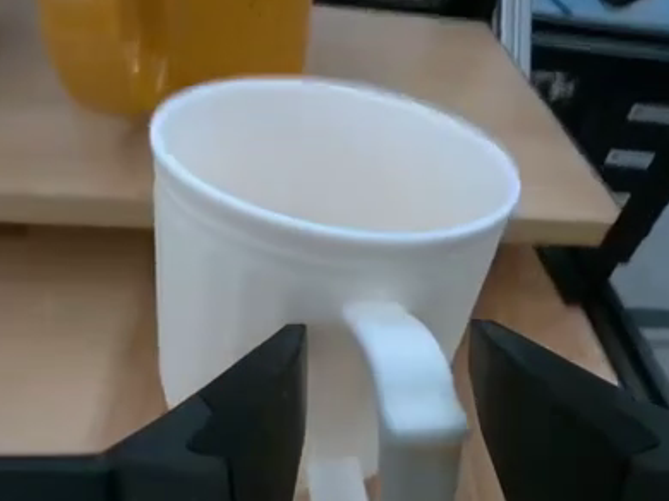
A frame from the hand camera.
1. Is the yellow mug near (x=175, y=11) within a radius of 85 mm around the gripper fingertips? (Y/N)
N
2. Is the white mug near (x=338, y=193) within a radius of 200 mm around the gripper fingertips? (Y/N)
Y
